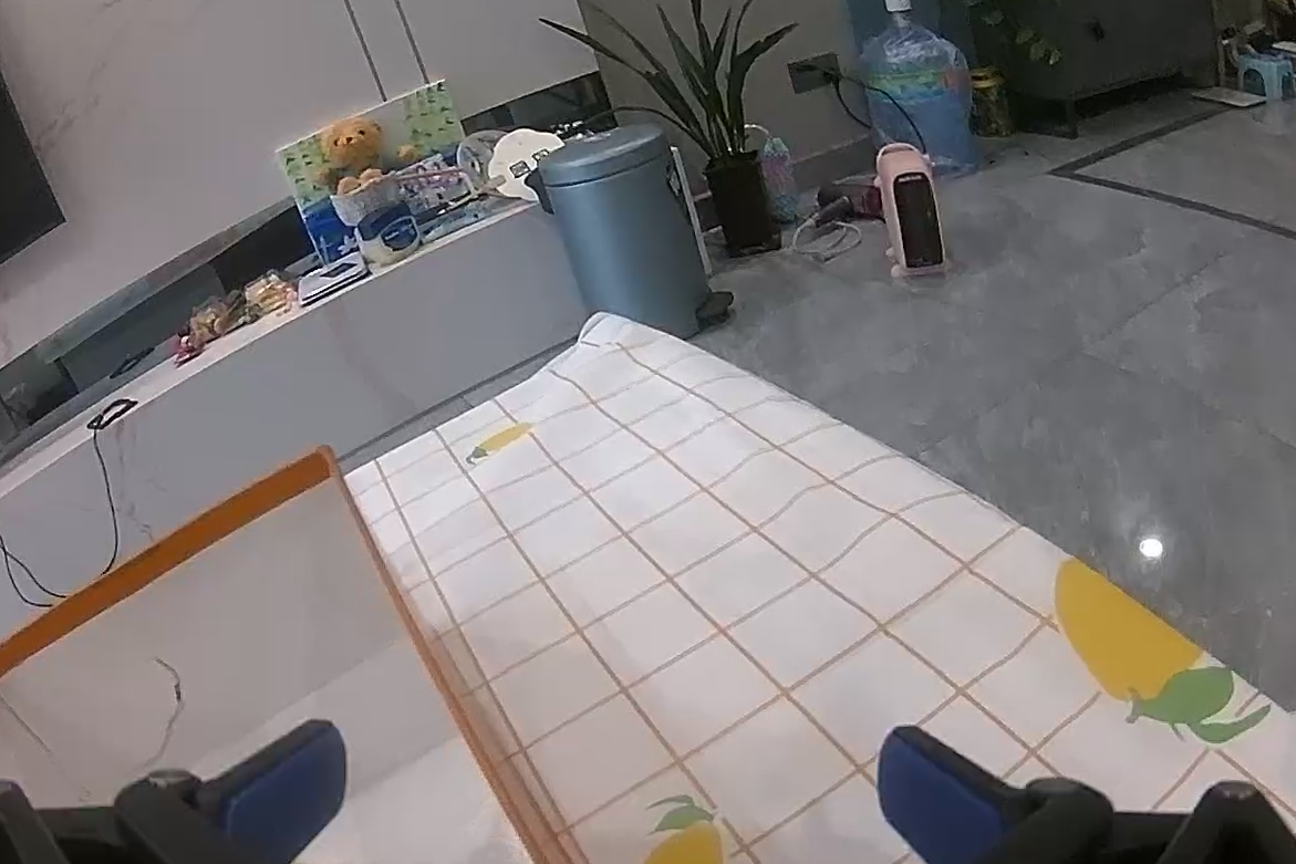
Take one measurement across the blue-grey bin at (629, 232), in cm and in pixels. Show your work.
True span ≈ 23.5 cm
Opposite edges: (569, 263), (688, 215)
Span in pixels = √((688 − 569)² + (263 − 215)²) = 128 px
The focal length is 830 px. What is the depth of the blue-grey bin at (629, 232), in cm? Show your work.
Distance = focal length × true span / span in pixels = 830 × 23.5 / 128 = 152.4 cm
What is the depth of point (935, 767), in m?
0.107
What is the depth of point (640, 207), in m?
1.377
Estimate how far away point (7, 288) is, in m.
1.326
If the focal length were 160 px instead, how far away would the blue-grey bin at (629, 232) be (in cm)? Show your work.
Distance = focal length × true span / span in pixels = 160 × 23.5 / 128 = 29.4 cm
